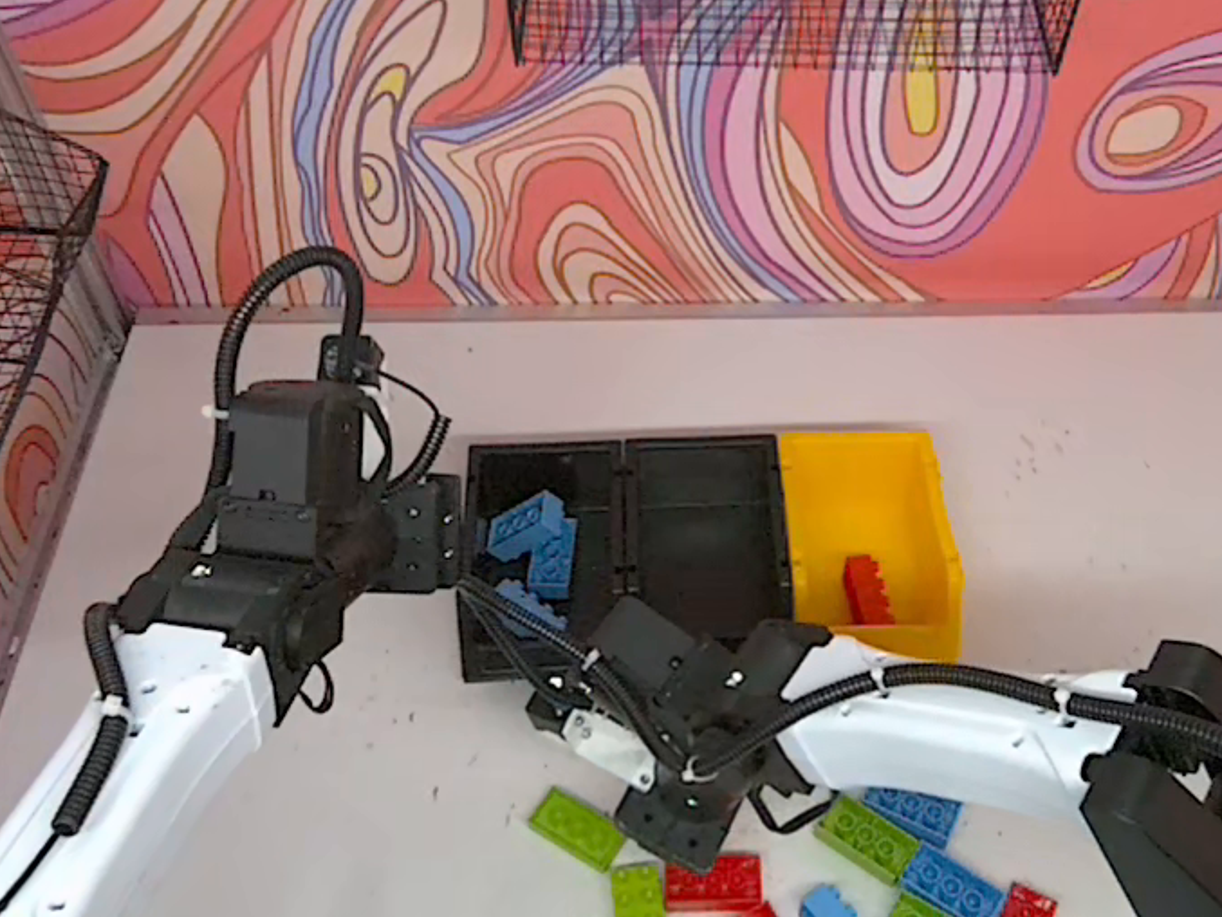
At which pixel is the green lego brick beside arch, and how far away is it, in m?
(641, 890), 0.868 m
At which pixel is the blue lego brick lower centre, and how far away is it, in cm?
(964, 896), 86.6 cm
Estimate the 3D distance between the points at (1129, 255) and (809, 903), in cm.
70.2
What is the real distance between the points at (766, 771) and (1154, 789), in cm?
22.1
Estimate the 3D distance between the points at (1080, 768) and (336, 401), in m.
0.382
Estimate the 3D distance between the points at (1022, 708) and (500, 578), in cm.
53.3
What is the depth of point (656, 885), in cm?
87.0
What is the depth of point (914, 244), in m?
1.238
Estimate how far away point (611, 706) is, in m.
0.755
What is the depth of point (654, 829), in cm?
81.4
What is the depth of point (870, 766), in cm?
63.0
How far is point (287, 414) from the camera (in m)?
0.627
